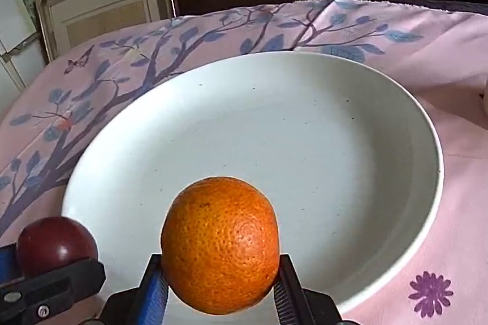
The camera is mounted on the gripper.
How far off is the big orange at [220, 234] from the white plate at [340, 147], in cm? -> 17cm
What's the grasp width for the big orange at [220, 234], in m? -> 0.04m
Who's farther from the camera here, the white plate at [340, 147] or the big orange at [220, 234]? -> The white plate
